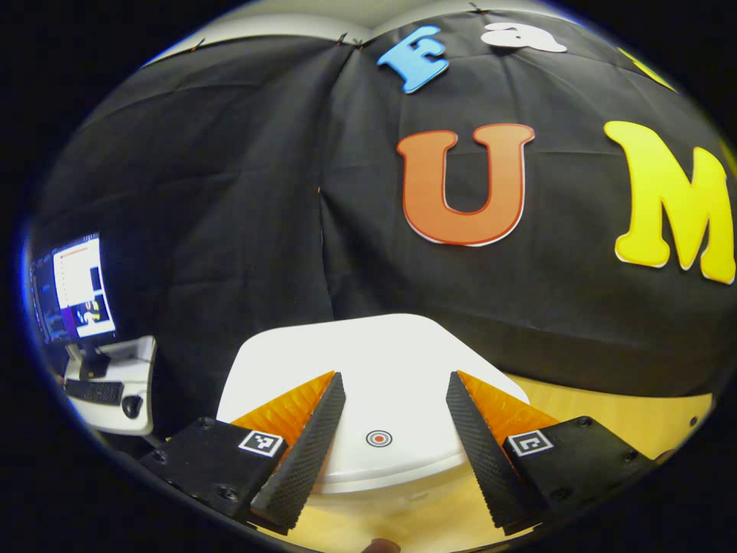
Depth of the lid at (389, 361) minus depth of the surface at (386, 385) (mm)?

about 27 mm

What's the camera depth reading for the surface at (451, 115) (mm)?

about 392 mm

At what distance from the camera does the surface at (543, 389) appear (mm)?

about 355 mm

